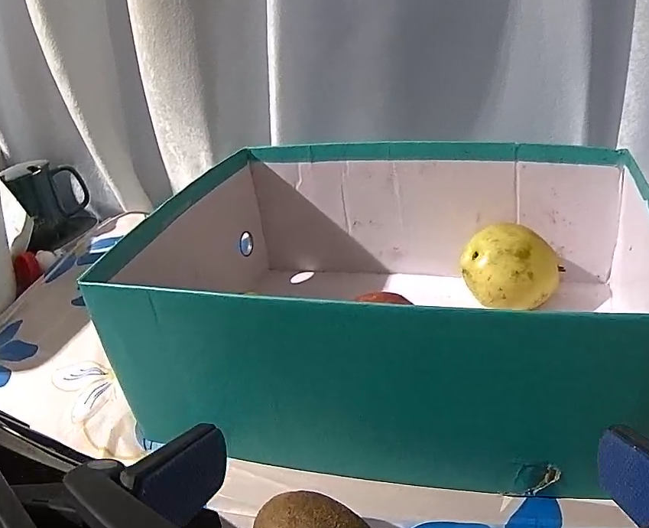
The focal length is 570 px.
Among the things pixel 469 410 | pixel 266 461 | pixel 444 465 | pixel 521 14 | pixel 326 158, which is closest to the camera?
pixel 469 410

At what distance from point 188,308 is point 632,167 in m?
0.28

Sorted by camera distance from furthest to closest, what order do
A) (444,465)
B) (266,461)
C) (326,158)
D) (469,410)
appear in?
(326,158)
(266,461)
(444,465)
(469,410)

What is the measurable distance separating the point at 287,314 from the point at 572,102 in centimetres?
40.2

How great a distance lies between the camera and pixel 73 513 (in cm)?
7.8

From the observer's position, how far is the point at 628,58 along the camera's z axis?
0.46 metres

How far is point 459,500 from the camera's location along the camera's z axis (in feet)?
0.83

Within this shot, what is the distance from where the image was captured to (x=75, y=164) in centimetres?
65.9

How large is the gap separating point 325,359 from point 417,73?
1.181ft

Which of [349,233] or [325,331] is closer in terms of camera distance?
[325,331]

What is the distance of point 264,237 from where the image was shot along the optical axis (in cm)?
47.3

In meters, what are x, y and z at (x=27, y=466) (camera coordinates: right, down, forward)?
(-0.085, 0.054, 0.136)

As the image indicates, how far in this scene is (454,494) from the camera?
25.7cm

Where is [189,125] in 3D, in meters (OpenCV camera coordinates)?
(-0.140, -0.140, 0.562)

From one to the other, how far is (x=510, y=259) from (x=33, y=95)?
0.59 metres

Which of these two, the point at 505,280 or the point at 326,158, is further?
the point at 326,158

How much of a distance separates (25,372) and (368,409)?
308 millimetres

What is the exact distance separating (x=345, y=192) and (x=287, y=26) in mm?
179

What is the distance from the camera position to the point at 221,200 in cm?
41.2

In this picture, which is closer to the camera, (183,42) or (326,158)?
(326,158)

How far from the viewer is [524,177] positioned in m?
0.38

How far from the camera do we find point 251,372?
258 mm

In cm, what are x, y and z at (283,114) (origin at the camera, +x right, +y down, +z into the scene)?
(-4.1, -14.3, 53.5)
